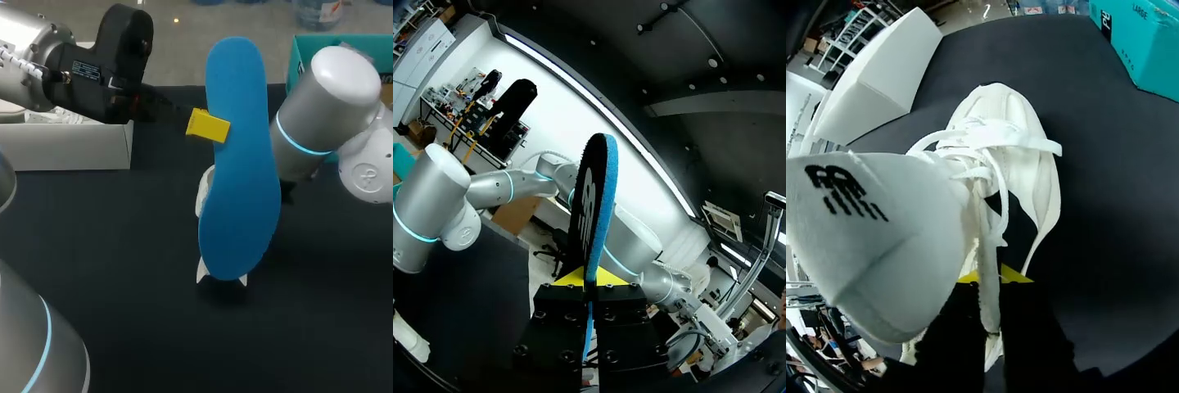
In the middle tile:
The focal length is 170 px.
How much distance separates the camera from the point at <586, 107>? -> 10.0ft
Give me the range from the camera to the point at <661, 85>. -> 7.4ft
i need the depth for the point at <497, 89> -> 8.0ft
